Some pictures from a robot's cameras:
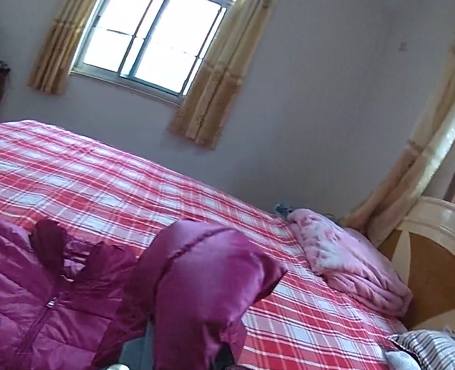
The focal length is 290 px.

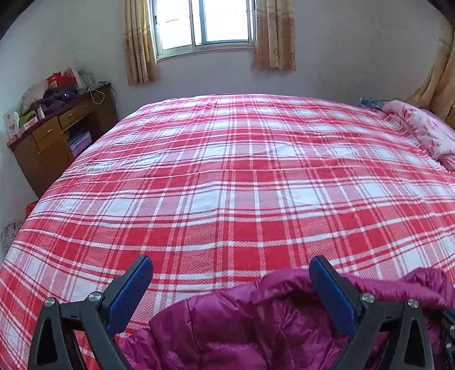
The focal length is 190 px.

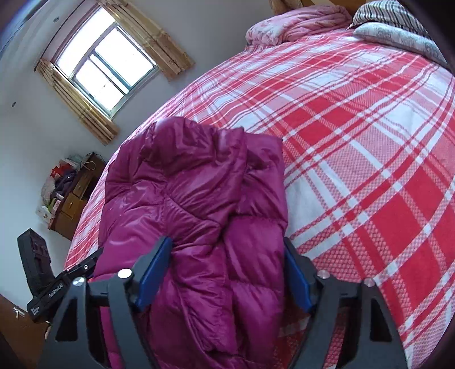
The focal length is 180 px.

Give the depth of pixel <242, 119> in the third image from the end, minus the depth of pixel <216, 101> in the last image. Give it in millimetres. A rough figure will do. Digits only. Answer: 1568
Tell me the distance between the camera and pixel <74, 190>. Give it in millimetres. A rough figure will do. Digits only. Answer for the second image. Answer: 337
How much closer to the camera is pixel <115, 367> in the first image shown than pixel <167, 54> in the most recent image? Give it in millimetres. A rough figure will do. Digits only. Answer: 1198
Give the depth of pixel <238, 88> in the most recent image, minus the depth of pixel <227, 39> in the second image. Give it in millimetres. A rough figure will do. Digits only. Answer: -921
